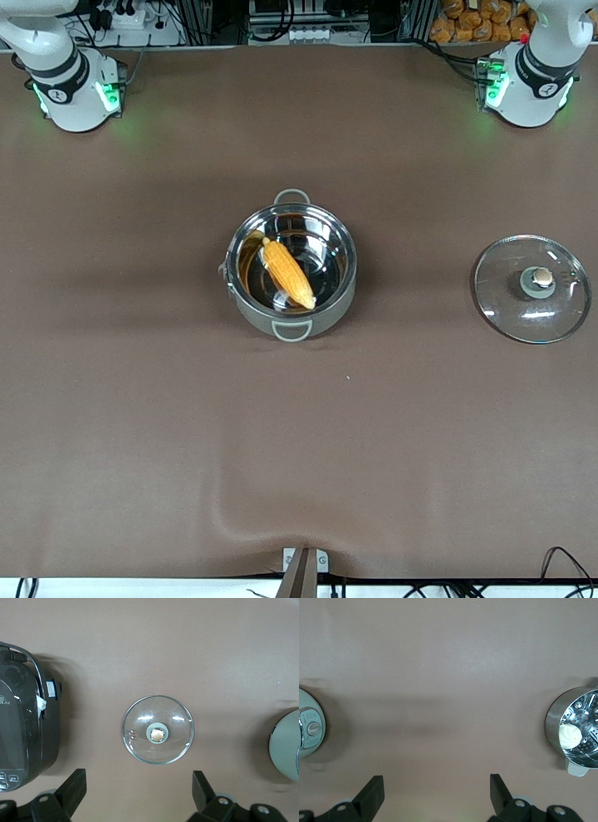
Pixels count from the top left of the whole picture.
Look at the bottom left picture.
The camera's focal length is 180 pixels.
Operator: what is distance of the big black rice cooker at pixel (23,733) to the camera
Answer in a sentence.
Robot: The big black rice cooker at pixel (23,733) sits about 17.2 in away.
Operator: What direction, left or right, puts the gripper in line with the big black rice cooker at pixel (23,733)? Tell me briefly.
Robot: Easy: left.
